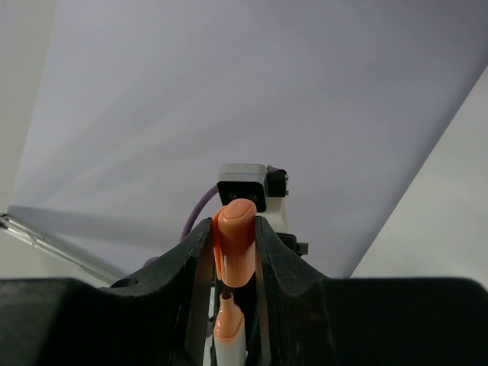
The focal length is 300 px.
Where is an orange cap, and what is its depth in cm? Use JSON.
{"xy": [234, 220], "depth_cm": 13.6}
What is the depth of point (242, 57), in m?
0.649
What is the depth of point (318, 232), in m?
0.729
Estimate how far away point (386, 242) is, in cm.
63.2
